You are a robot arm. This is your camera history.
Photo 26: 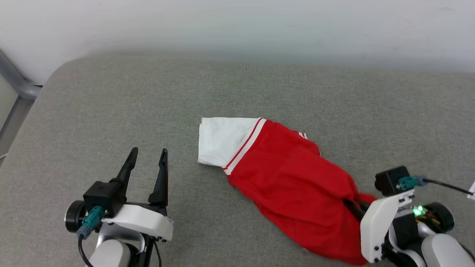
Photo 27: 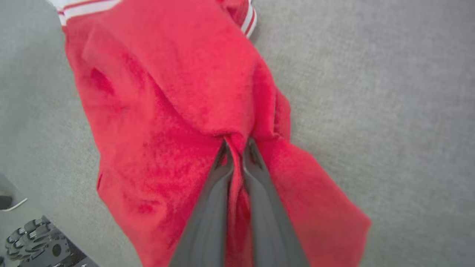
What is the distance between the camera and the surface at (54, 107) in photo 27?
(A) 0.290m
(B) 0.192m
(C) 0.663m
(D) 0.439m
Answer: (B)
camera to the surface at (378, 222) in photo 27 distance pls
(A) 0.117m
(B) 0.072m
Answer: (A)
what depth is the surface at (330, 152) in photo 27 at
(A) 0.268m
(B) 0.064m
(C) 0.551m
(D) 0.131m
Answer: (D)
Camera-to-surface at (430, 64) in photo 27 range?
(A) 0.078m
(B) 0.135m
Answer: (B)
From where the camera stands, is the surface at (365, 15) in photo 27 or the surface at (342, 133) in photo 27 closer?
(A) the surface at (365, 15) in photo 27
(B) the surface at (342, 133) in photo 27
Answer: (B)
